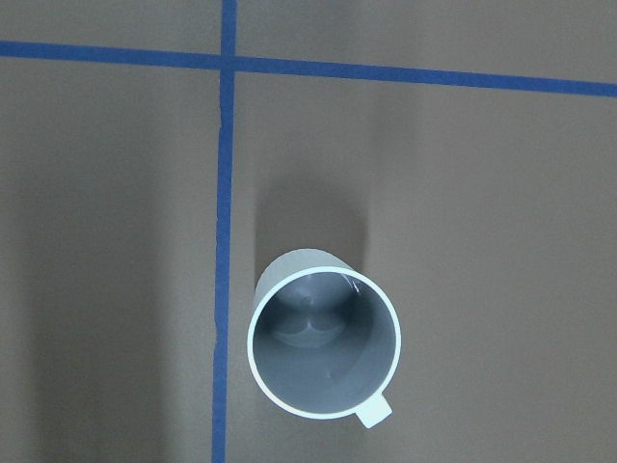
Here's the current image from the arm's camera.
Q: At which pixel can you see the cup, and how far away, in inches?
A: (324, 346), 13 inches
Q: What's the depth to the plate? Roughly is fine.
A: I can't find the plate in this picture.
